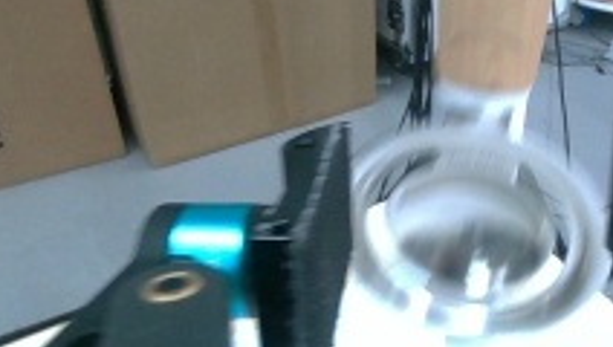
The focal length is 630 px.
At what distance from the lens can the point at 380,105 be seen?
208.2 cm

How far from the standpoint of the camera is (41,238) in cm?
161.6

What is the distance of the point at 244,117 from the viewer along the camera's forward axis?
6.143 feet

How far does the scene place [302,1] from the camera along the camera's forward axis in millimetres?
1771

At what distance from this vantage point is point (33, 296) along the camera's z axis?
57.28 inches

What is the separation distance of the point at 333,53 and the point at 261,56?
0.763ft

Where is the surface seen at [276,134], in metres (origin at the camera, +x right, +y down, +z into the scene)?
(-0.082, -0.119, 1.946)

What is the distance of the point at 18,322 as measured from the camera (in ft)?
4.586

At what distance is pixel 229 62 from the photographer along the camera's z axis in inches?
69.62

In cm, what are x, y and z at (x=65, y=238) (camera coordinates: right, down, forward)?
(-55.5, 15.1, 160.9)

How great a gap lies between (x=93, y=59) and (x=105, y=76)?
0.058 m

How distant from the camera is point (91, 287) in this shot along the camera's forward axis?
1461mm

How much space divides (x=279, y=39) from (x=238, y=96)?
0.200m

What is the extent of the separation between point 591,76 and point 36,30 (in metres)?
1.757

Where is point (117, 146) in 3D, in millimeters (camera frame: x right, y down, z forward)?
(-509, -78, 1853)

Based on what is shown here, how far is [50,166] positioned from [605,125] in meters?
1.616

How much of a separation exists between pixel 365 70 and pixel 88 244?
36.99 inches

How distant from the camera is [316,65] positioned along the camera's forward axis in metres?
1.893
